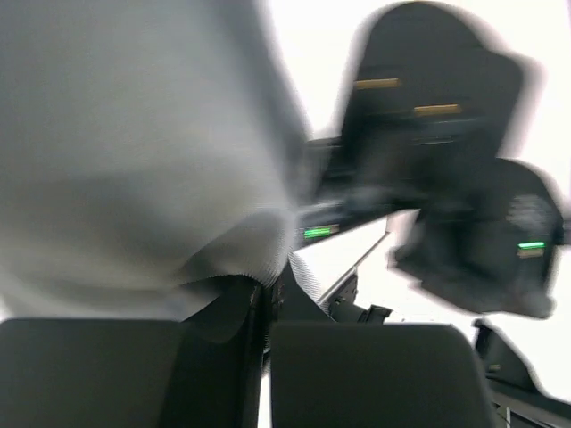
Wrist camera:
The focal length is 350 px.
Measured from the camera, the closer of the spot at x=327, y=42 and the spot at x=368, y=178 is the spot at x=368, y=178.
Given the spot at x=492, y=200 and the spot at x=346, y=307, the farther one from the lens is the spot at x=346, y=307.
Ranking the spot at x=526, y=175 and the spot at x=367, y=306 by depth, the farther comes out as the spot at x=367, y=306.
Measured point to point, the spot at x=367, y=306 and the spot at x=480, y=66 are 790 mm apart.
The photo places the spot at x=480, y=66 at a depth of 115 mm.
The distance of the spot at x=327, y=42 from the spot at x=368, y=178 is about 339 mm.
